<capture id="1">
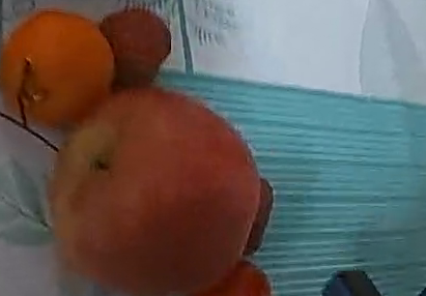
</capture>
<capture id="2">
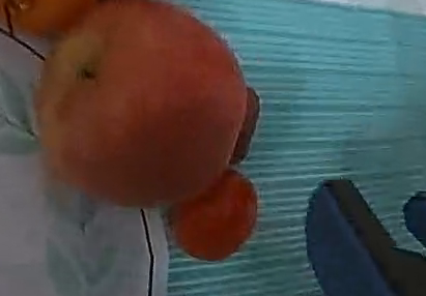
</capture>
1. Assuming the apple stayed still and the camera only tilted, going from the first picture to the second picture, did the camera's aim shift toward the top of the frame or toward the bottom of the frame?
toward the bottom of the frame
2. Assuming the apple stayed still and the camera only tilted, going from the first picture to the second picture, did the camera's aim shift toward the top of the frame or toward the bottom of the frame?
toward the bottom of the frame
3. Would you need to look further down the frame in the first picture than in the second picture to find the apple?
yes
